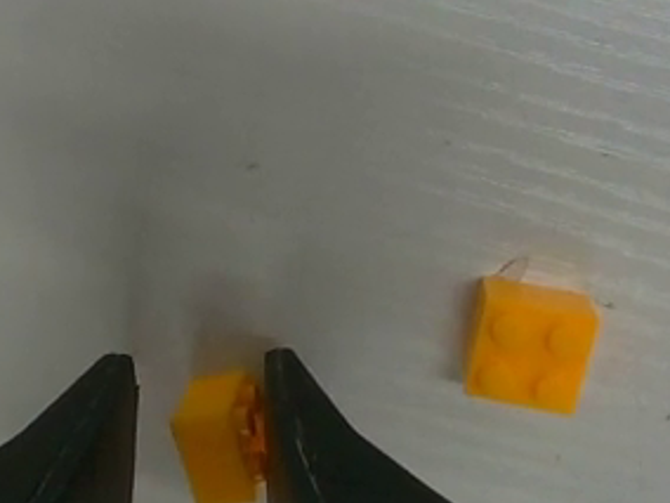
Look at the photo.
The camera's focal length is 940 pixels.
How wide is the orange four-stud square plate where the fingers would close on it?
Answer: 1.8 centimetres.
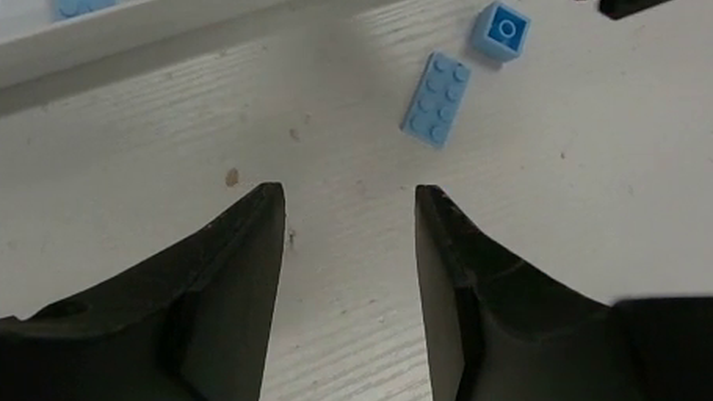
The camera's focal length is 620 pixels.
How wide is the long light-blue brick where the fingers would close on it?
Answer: 1.7 centimetres.
